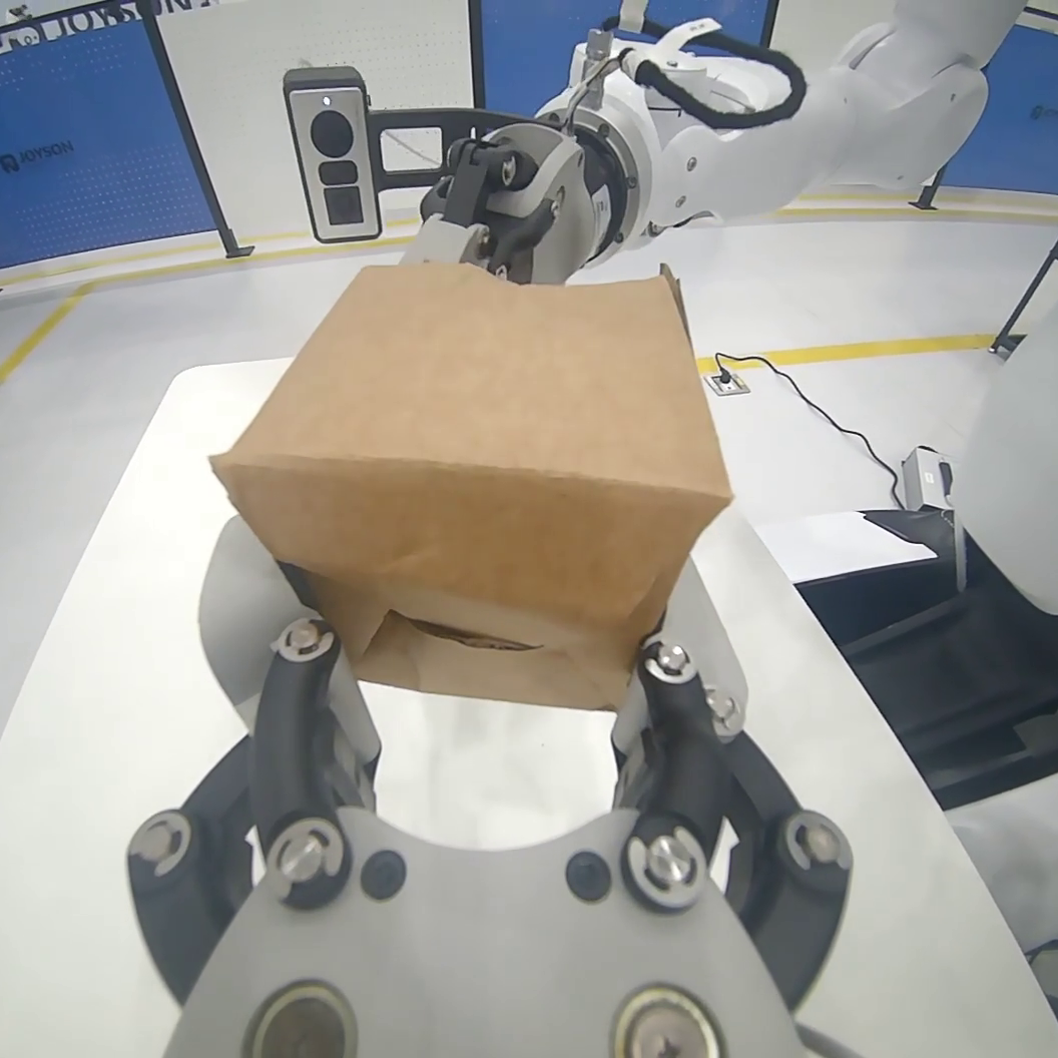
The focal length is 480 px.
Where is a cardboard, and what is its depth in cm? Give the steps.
Location: (492, 475)
Edges: (218, 474), (730, 494)
Apparent span = √((730 − 218)² + (494 − 474)²) = 512 px
Real span ≈ 8.0 cm
Distance = focal length × real span / apparent span = 480 × 8.0 / 512 = 7.5 cm
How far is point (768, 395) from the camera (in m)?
1.642
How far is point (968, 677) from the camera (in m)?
0.579
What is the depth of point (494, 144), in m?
0.161
